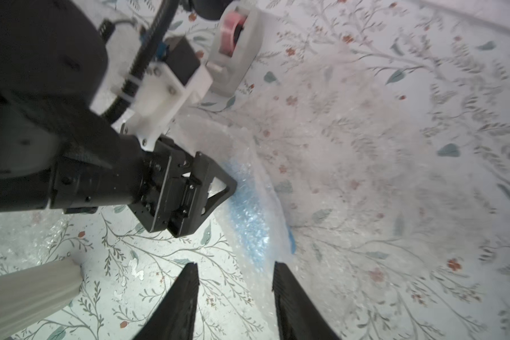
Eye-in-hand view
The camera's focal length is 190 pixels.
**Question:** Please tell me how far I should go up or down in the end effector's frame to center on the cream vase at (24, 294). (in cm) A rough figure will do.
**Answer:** down by 12 cm

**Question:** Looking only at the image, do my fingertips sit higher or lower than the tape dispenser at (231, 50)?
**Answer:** lower

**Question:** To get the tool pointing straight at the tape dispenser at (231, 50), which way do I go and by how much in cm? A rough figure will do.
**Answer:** left by 1 cm, up by 11 cm

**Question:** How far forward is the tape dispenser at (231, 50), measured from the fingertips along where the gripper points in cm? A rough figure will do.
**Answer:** 25 cm

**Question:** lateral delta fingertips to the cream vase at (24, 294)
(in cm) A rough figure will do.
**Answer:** left by 23 cm

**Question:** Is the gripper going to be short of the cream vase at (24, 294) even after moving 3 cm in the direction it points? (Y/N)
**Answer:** Y

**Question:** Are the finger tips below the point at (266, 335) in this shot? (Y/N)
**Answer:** N

